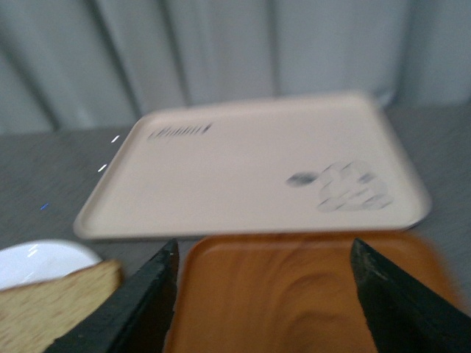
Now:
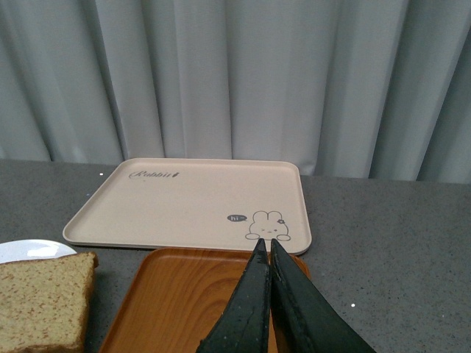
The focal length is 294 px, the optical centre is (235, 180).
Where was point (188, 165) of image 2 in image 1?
[221, 114]
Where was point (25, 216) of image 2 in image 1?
[31, 205]
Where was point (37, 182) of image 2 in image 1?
[41, 159]
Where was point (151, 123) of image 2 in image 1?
[165, 62]
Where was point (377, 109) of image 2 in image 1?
out of view
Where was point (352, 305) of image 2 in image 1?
out of view
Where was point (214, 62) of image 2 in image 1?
out of view
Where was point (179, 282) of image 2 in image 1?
[242, 286]
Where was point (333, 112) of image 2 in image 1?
[428, 3]
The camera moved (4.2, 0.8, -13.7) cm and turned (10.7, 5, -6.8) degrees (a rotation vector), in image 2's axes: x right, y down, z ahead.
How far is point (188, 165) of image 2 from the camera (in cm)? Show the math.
Match in image 1: (221, 114)
Lens distortion: small
Without the rotation = (221, 114) rotated by (-10.7, -5, 6.8) degrees = (200, 167)
Parallax in x = 200 − 188 = 12 px
Pixels from centre = 200 − 235 = -35 px
Depth = (focal length × move right − pixels from centre × move ahead) / parallax = (294 × 4.2 − (-35) × (-13.7)) / 12 = (1234.8 − 479.5) / 12 = 755.3 / 12 = 62.9 cm
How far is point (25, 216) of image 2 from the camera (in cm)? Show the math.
Match in image 1: (31, 205)
Lens distortion: small
Without the rotation = (31, 205) rotated by (-10.7, -5, 6.8) degrees = (-21, 237)
Parallax in x = -21 − 25 = -46 px
Pixels from centre = -21 − 235 = -256 px
Depth = (focal length × move right − pixels from centre × move ahead) / parallax = (294 × 4.2 − (-256) × (-13.7)) / (-46) = (1234.8 − 3507.2) / (-46) = -2272.4 / (-46) = 49.4 cm
